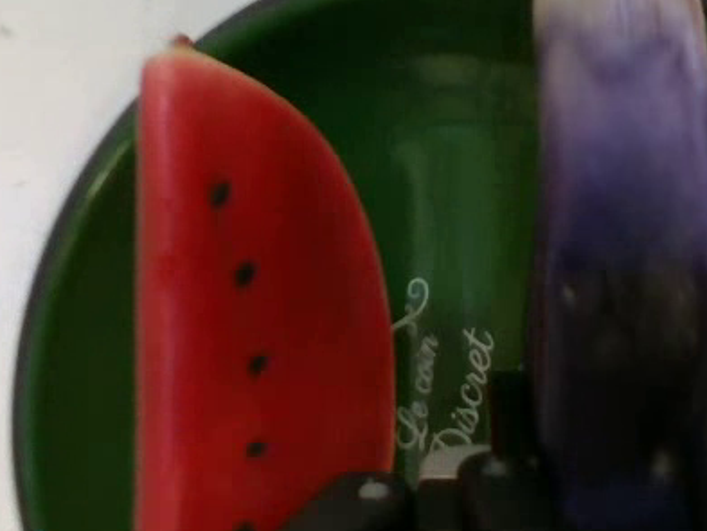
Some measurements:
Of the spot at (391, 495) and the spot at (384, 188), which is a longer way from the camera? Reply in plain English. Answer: Looking at the spot at (391, 495) and the spot at (384, 188), the one further back is the spot at (384, 188).
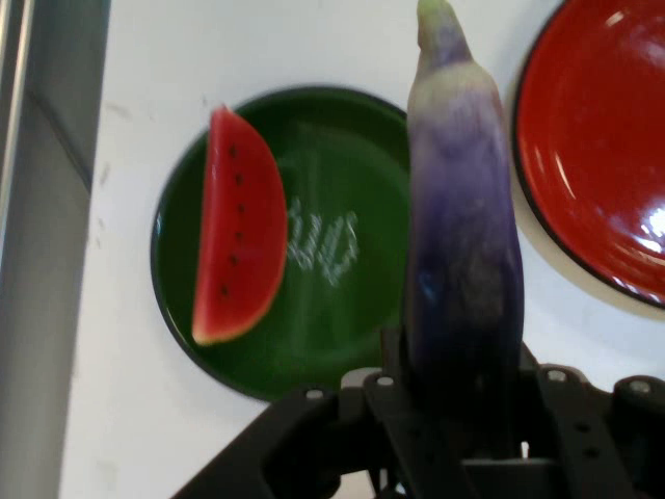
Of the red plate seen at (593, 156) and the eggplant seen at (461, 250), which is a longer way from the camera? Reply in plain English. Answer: Looking at the red plate seen at (593, 156) and the eggplant seen at (461, 250), the one further back is the red plate.
